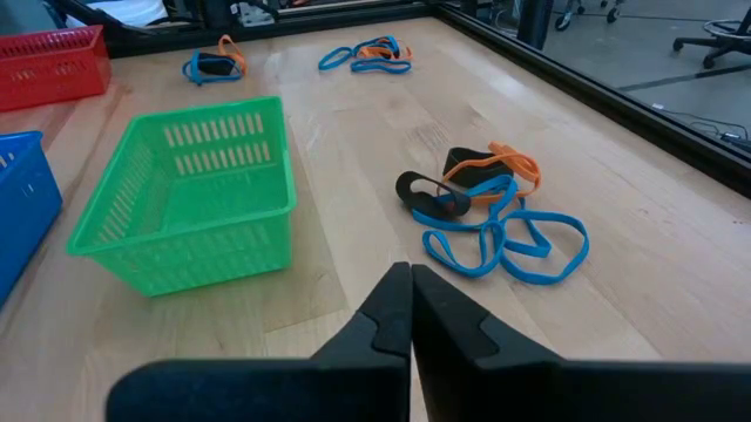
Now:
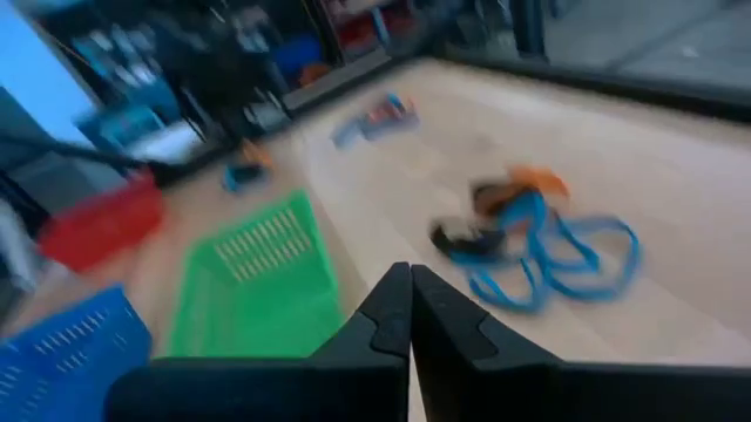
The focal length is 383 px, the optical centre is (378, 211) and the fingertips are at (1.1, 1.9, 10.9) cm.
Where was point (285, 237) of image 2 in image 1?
[245, 140]
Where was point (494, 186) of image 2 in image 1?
[470, 153]
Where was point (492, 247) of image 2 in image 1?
[455, 215]
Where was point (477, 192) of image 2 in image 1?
[451, 155]
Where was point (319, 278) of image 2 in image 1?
[276, 192]
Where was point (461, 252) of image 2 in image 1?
[424, 213]
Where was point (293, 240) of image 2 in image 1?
[253, 146]
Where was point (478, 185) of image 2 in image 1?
[455, 149]
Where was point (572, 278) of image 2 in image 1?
[520, 259]
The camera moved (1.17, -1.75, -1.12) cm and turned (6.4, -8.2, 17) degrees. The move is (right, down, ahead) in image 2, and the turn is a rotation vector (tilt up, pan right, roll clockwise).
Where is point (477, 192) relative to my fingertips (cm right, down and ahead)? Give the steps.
In image 1: (451, 155)
Lens distortion: small
Corrected for the turn = (451, 155) rotated by (-6.4, 8.2, -17) degrees = (494, 169)
Parallax in y = 169 - 192 = -23 px
Pixels from centre = 169 - 211 = -42 px
Depth = (focal length * move down - pixels from centre * move ahead) / parallax = (383 * (-1.75) - (-42) * (-1.12)) / (-23) = (-670.25 - 47.04) / (-23) = -717.29 / (-23) = 31.2 cm
Right of the camera = (x - centre x) * depth / focal length = (477 - 378) * 31.2 / 383 = 8.1 cm
Down from the camera = (y - centre y) * depth / focal length = (192 - 211) * 31.2 / 383 = -1.5 cm
Offset = (right, down, depth) - fingertips = (8.1, -1.5, 31.2) - (1.1, 1.9, 10.9) = (7.0, -3.4, 20.3) cm
Would the fingertips close on that exact spot? no
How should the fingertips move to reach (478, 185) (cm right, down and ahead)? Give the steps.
In image 1: (455, 149)
Lens distortion: small
Corrected for the turn = (455, 149) rotated by (-6.4, 8.2, -17) degrees = (496, 162)
Parallax in y = 162 - 185 = -23 px
Pixels from centre = 162 - 211 = -49 px
Depth = (focal length * move down - pixels from centre * move ahead) / parallax = (383 * (-1.75) - (-49) * (-1.12)) / (-23) = (-670.25 - 54.88) / (-23) = -725.13 / (-23) = 31.5 cm
Right of the camera = (x - centre x) * depth / focal length = (478 - 378) * 31.5 / 383 = 8.2 cm
Down from the camera = (y - centre y) * depth / focal length = (185 - 211) * 31.5 / 383 = -2.1 cm
Offset = (right, down, depth) - fingertips = (8.2, -2.1, 31.5) - (1.1, 1.9, 10.9) = (7.1, -4.0, 20.6) cm
Would the fingertips close on that exact spot? no
